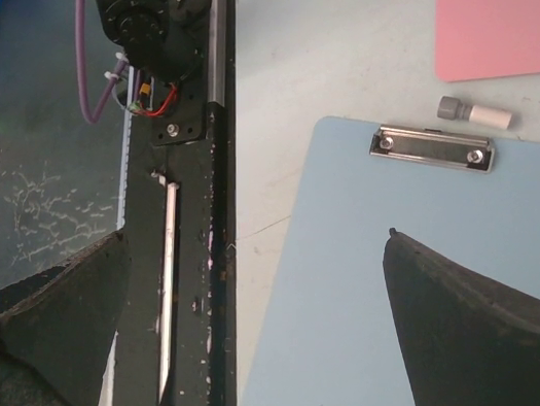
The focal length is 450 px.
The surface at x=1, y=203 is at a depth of 61 cm.
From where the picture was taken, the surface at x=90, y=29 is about 59 cm away.
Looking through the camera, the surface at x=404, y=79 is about 40 cm away.
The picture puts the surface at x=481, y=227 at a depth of 35 cm.
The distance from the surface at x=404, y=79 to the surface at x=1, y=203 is 55 cm.
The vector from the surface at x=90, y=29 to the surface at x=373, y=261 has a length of 49 cm.
